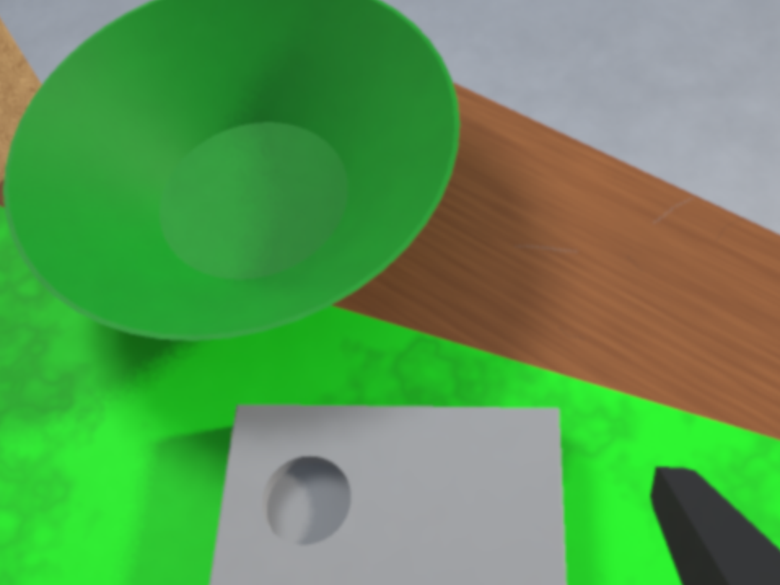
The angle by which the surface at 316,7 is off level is 43 deg.
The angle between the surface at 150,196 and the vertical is 50 deg.
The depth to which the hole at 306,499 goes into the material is 6 mm.
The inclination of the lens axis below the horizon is 59 deg.
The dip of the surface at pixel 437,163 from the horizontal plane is 44 deg.
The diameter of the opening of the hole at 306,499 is 25 mm.
